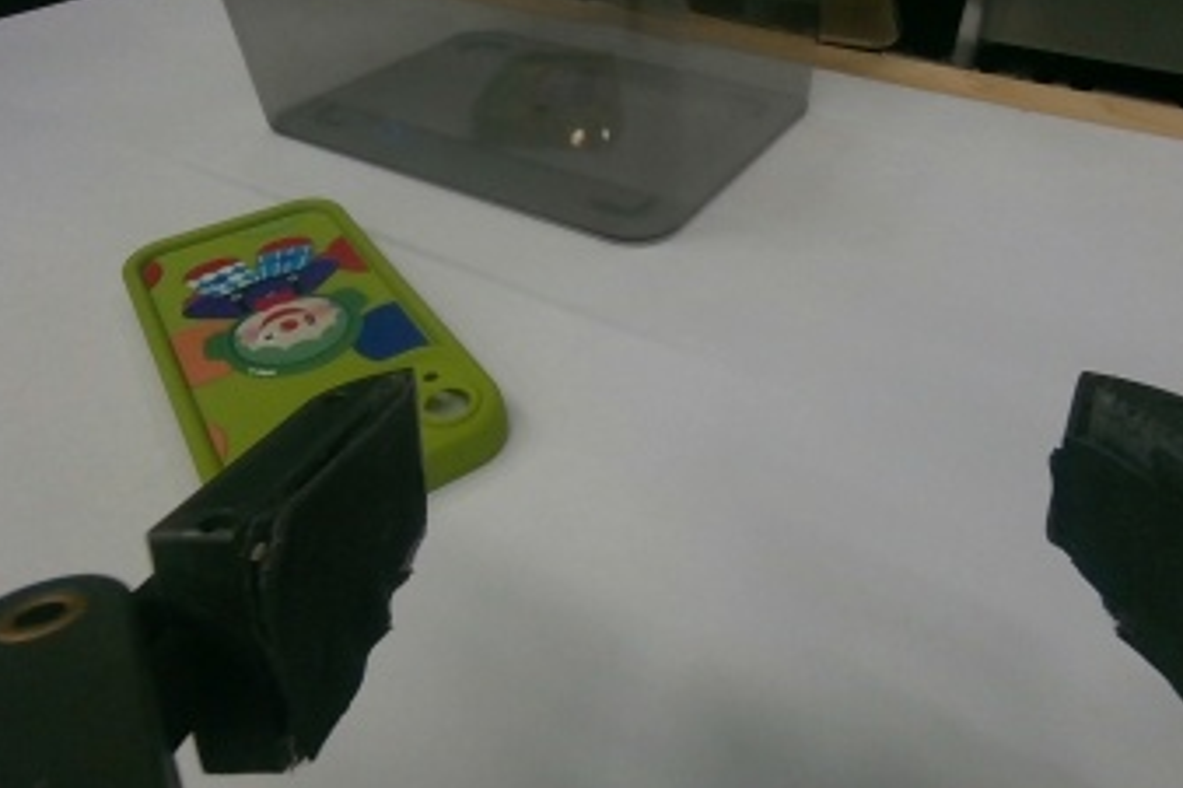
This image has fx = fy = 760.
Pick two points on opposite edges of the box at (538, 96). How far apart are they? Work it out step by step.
Physical span ≈ 25.0 cm
Edge pixels: (260, 96), (806, 96)
Apparent span = 806 - 260 = 546 px
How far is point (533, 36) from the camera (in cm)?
25.0
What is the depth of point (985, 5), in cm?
150.4
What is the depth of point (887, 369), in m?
0.235
